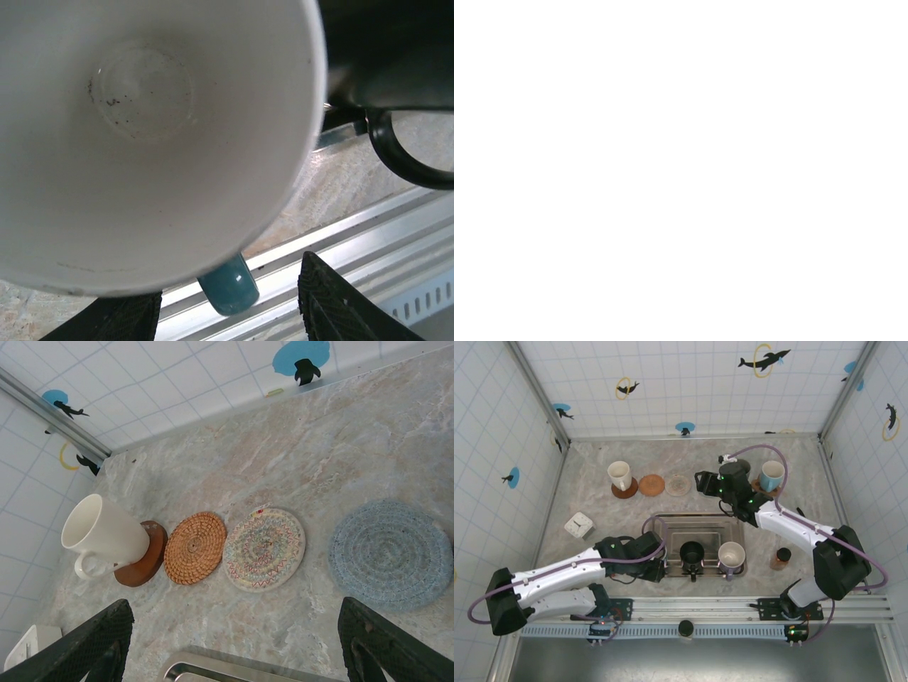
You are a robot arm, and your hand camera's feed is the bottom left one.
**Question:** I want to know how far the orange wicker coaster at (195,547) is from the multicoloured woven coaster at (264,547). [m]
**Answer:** 0.108 m

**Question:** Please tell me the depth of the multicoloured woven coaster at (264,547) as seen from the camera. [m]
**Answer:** 0.328 m

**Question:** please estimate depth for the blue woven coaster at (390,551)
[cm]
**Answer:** 25.3 cm

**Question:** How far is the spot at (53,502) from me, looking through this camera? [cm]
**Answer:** 66.0 cm

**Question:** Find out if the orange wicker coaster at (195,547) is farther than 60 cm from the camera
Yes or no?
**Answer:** No

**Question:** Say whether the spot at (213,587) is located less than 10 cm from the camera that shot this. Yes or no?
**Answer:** No

